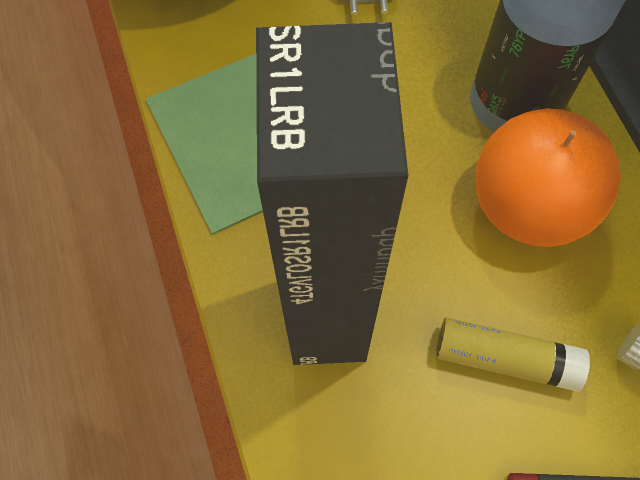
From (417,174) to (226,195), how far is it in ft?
0.359

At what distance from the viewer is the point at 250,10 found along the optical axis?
434 mm

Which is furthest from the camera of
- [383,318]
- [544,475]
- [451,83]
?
[451,83]

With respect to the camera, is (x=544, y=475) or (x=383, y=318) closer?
(x=544, y=475)

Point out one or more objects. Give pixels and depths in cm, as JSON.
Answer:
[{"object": "box", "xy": [329, 179], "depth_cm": 16.4}]

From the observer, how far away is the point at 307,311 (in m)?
0.260

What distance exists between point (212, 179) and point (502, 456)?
211 mm

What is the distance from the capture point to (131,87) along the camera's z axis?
134.0cm

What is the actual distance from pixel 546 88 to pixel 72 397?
360 mm

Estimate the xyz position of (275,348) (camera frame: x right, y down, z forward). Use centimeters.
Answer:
(-2.3, 5.6, 34.4)

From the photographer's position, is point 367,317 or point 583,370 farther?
point 583,370

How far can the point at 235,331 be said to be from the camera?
0.348m

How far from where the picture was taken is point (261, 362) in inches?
13.43

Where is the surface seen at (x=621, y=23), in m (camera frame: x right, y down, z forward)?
(0.187, -0.134, 0.417)

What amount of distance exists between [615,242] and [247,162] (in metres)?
0.209

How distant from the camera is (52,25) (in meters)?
0.884

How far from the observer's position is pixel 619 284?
356mm

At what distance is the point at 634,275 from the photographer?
35.8 cm
